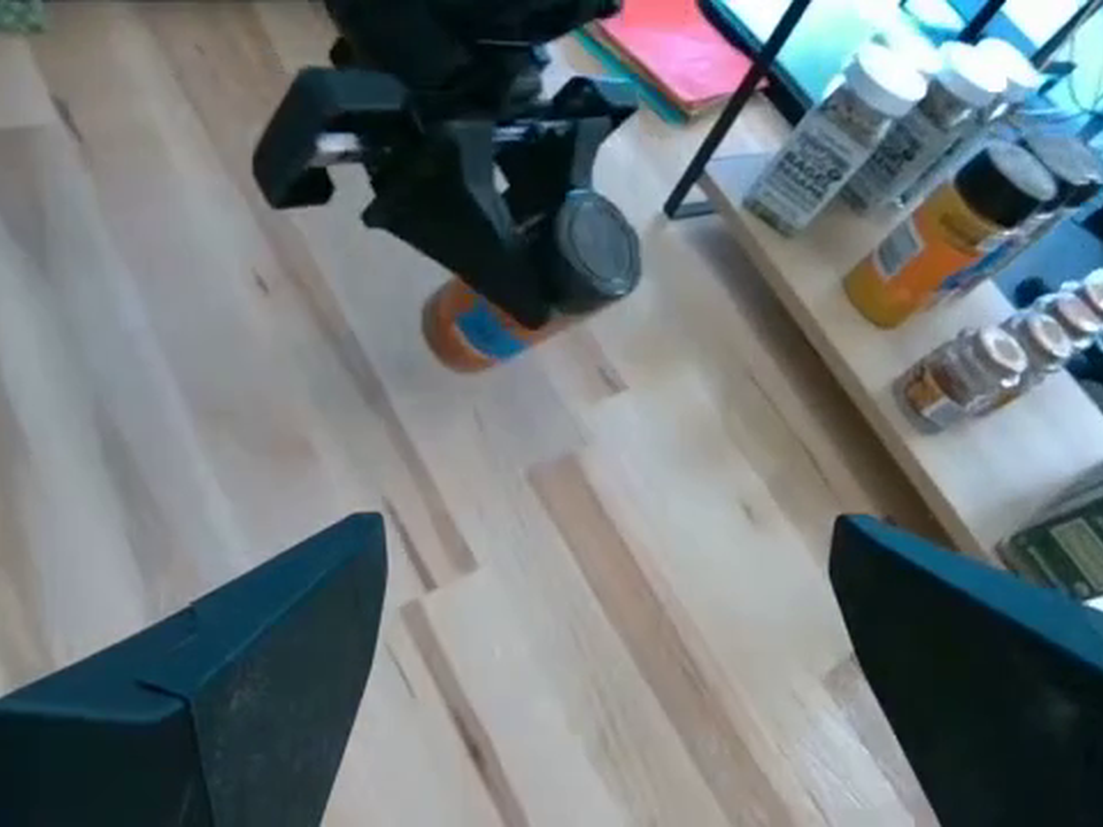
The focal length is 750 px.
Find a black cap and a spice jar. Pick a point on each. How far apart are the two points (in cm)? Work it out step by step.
Black cap: at (1005, 182), depth ~ 38.1 cm
Spice jar: at (837, 136), depth ~ 41.5 cm
Gap across the image ~ 8.2 cm
Depth gap = 41.5 - 38.1 = 3.4 cm
Distance = sqrt(gap across the image**2 + depth gap**2) = sqrt(8.2**2 + 3.4**2) = 8.9 cm
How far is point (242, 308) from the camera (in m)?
0.36
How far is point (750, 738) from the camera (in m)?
0.34
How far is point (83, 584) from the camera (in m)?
0.28
